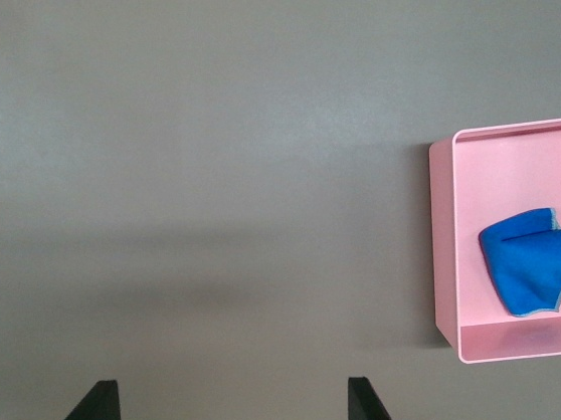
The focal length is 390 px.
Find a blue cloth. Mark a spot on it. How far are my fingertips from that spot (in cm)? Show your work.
Where the fingertips would meet: pixel (234, 384), depth ≈ 16.4 cm
Blue cloth: pixel (530, 253), depth ≈ 57.0 cm
Forward = object depth - fingertip depth = 57.0 - 16.4 = 40.6 cm
Right of the fingertips ≈ 41.0 cm
Down from the fingertips ≈ -4.3 cm
Straight-line distance = √(forward² + right² + down²) = √(40.6² + 41.0² + (-4.3)²) = 57.9 cm
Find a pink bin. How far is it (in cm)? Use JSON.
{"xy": [492, 173], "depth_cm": 58.9}
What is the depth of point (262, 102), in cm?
58.5
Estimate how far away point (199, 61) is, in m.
0.578
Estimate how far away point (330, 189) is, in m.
0.605
